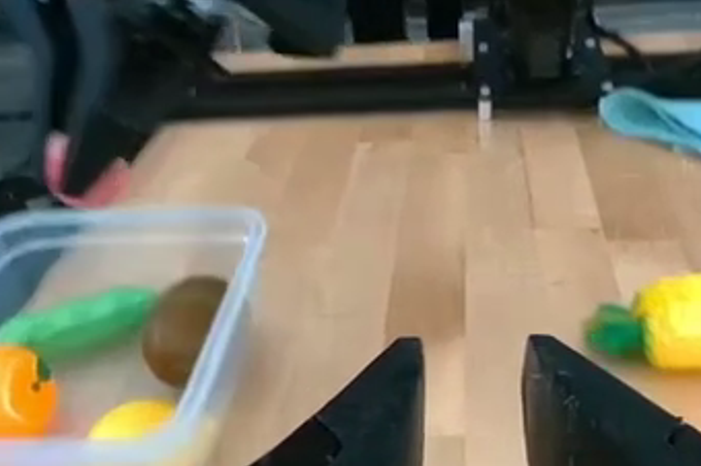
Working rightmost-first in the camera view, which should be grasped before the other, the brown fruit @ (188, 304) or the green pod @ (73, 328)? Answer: the brown fruit
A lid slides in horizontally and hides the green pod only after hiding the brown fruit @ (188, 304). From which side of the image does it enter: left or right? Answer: right
